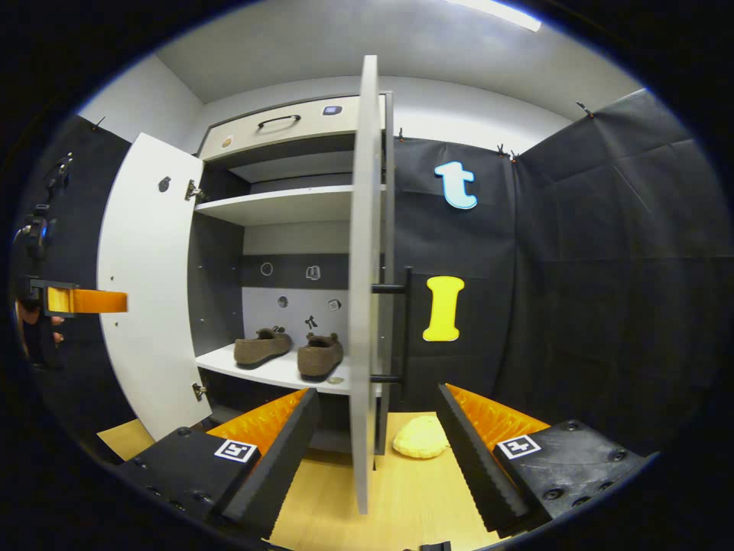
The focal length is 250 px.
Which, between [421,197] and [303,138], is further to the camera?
[421,197]

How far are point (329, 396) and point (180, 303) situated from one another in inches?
22.24

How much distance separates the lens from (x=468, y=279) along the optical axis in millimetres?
973

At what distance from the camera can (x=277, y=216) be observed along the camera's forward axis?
68.0 centimetres

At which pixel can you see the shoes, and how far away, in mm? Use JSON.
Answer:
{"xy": [263, 346], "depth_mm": 554}

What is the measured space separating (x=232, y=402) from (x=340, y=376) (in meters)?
0.42

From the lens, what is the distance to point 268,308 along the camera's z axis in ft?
2.48

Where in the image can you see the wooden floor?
[411,497]

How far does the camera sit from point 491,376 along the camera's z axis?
94.9 cm

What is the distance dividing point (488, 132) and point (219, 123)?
53.11 inches

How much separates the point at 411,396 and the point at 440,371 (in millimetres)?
188

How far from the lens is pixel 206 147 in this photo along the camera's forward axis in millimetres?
502

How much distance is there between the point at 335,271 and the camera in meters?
0.73

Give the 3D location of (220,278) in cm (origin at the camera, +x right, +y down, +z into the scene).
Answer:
(-45.1, 0.6, 65.7)

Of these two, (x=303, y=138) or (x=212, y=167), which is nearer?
(x=303, y=138)

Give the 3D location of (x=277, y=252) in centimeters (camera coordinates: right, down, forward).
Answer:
(-29.3, -8.7, 75.9)

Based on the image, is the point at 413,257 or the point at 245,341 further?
the point at 413,257

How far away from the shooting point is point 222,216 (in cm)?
63.0

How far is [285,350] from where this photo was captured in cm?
65.0
